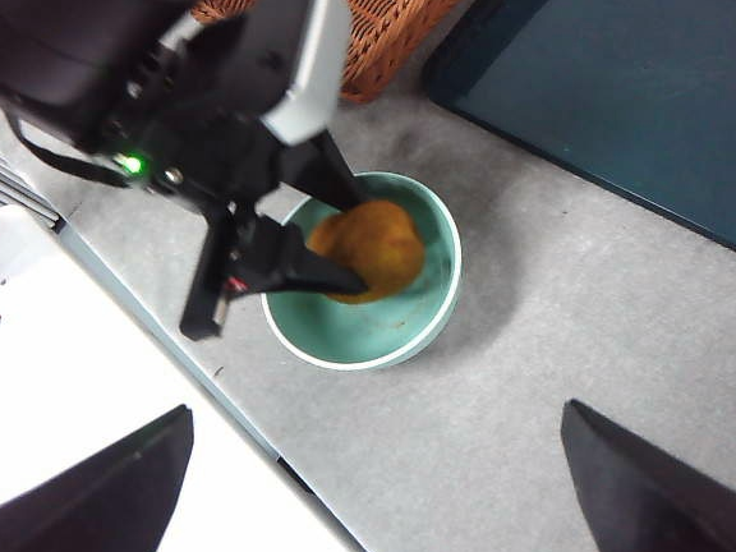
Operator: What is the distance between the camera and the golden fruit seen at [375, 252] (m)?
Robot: 0.301 meters.
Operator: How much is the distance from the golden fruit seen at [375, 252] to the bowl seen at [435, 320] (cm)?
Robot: 4.7 centimeters.
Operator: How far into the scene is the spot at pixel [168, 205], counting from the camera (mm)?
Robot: 468 millimeters.
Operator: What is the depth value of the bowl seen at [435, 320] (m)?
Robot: 0.290 meters.
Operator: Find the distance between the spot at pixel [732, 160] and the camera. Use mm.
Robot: 325 millimeters.
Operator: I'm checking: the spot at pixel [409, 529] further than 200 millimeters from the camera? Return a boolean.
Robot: True
